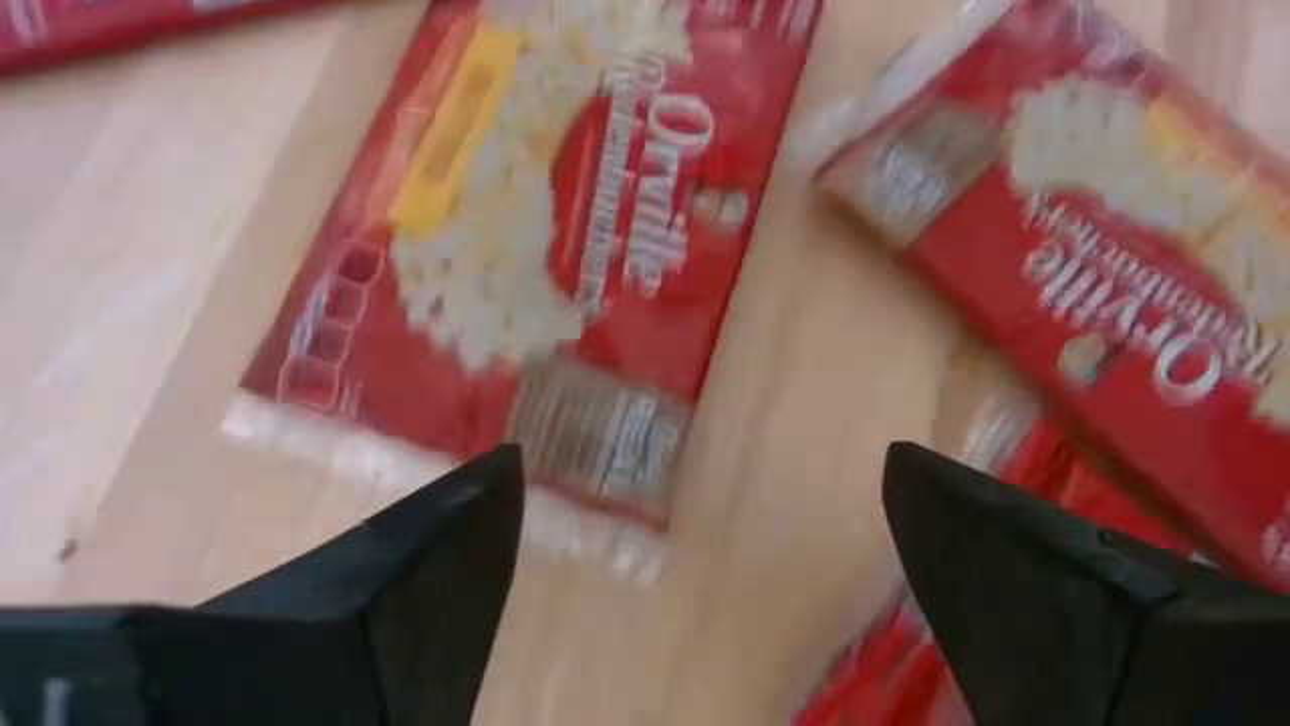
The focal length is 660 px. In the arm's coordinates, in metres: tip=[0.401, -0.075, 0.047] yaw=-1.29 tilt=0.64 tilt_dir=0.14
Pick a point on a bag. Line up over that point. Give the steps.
Bag: pixel (545, 240)
Where the gripper would land: (676, 504)
Offset right in the image ≈ -0.032 m
Offset up in the image ≈ 0.061 m
Image right, in the arm's axes = (cos(yaw), sin(yaw)) = (cos(-1.29), sin(-1.29)) = (0.277, -0.961)
Image up, in the arm's axes = (-sin(yaw), cos(yaw)) = (0.961, 0.277)
Move = offset right × image right + offset up × image up = -0.032 × (0.277, -0.961) + 0.061 × (0.961, 0.277) = (0.050, 0.048) m
New position = tip + move = (0.401, -0.075) + (0.050, 0.048) = (0.451, -0.027) m
Length of the move = √(0.050² + 0.048²) = 0.069 m
Already lined up (within 0.02 m)? 0.069 ≥ 0.02, so no
